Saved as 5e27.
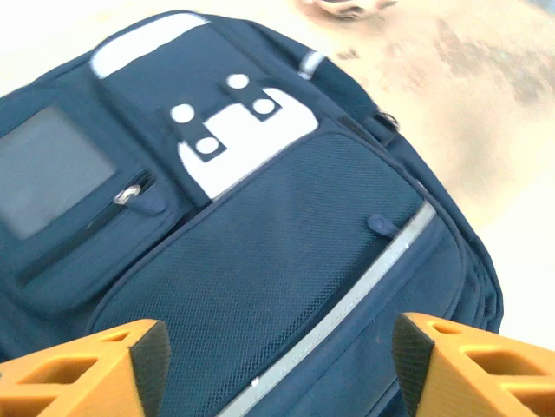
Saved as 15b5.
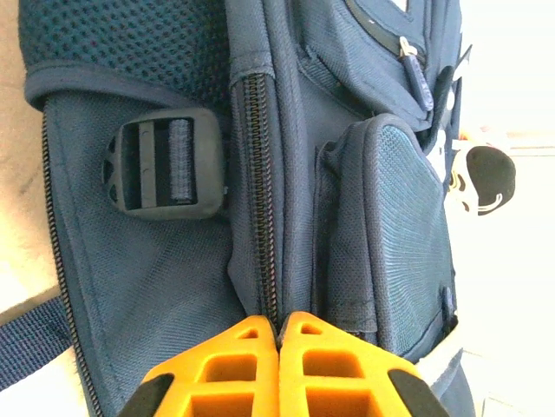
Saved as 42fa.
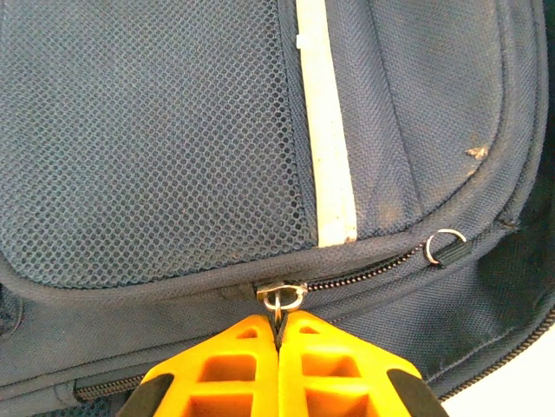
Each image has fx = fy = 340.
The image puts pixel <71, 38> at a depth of 11.3 cm.
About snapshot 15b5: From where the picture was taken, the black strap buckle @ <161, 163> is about 10.4 cm away.
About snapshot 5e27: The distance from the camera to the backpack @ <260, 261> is 22.0 cm.
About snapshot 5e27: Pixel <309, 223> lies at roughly 23.4 cm from the camera.
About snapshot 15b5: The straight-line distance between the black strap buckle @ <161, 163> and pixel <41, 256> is 8.0 cm.
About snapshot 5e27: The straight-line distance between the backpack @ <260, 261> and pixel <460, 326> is 15.0 cm.
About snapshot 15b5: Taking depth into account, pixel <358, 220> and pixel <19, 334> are 13.9 cm apart.
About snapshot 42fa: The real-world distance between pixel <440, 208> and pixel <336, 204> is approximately 3.1 cm.
